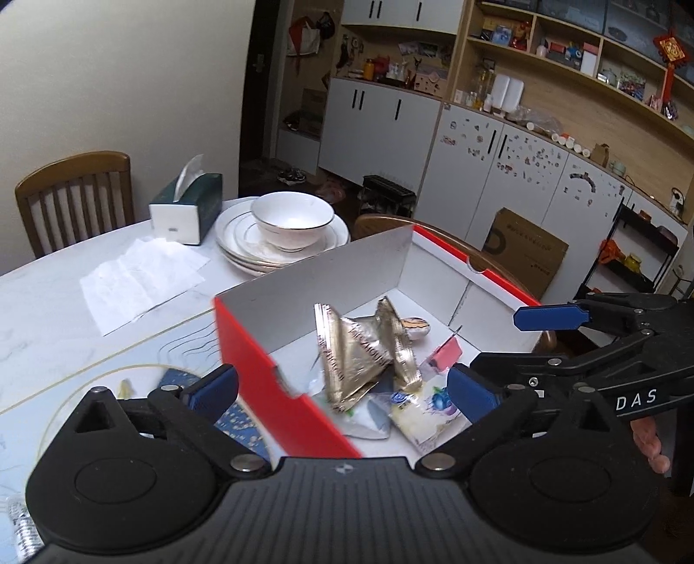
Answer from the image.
Range to the red-and-white cardboard box located at [260, 360]?
=> 0.219 m
What's the camera's distance to point [474, 432]?
=> 0.070 m
From where this photo was taken, how far away is the green tissue box?
=> 0.449 m
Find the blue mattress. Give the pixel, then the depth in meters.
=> I can't spot any blue mattress.
